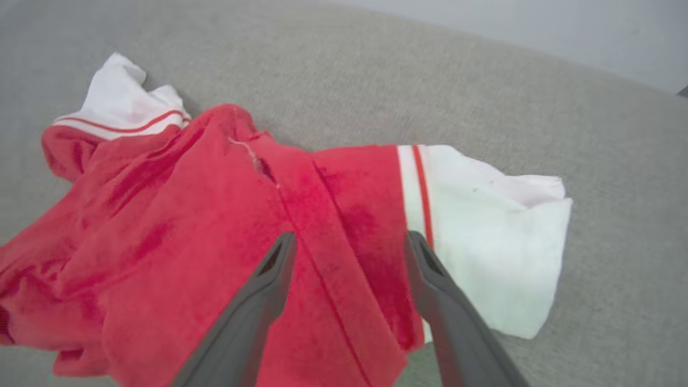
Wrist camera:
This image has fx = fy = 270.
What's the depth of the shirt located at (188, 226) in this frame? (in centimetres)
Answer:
14.4cm.
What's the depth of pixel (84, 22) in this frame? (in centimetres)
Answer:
31.4cm.
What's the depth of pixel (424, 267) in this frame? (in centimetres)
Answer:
8.7cm.
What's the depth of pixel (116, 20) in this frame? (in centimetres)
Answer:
30.3cm.
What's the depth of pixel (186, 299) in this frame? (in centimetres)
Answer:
13.4cm.
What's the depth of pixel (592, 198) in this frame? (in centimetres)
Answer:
18.0cm.
